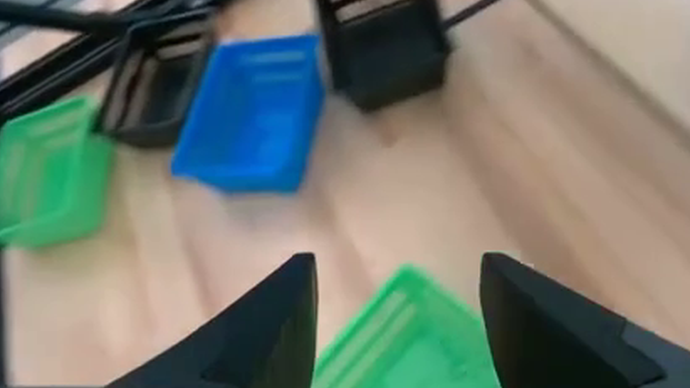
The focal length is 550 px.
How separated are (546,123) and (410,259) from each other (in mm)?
162

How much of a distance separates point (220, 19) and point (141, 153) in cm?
20.1

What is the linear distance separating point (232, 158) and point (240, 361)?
498 mm

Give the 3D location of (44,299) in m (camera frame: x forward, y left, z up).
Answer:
(0.538, 0.293, -0.103)

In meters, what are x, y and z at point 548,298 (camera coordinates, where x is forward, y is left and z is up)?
(0.084, -0.031, -0.016)

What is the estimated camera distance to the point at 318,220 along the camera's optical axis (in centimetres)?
48.0

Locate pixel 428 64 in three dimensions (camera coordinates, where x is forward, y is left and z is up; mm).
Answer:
(473, -73, 113)

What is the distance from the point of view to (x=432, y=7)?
1.700 feet

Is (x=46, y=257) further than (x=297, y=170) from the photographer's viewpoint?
Yes

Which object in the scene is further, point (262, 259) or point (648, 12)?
point (262, 259)

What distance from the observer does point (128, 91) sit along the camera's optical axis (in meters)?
0.612

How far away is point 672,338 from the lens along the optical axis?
1.138ft

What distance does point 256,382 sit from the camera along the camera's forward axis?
6.2 centimetres

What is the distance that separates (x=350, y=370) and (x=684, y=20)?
11.59 inches

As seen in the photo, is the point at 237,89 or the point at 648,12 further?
the point at 237,89

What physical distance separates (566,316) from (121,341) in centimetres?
48.0

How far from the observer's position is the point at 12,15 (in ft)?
2.021

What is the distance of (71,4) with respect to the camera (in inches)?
31.88

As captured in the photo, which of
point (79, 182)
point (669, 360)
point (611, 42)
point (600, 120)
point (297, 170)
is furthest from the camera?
point (79, 182)

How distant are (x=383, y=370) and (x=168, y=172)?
31.2 cm

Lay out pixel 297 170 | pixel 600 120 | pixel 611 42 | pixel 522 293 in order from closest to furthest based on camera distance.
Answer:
1. pixel 522 293
2. pixel 611 42
3. pixel 600 120
4. pixel 297 170

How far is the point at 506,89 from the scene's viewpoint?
482mm

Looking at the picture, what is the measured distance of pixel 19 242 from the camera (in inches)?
21.78
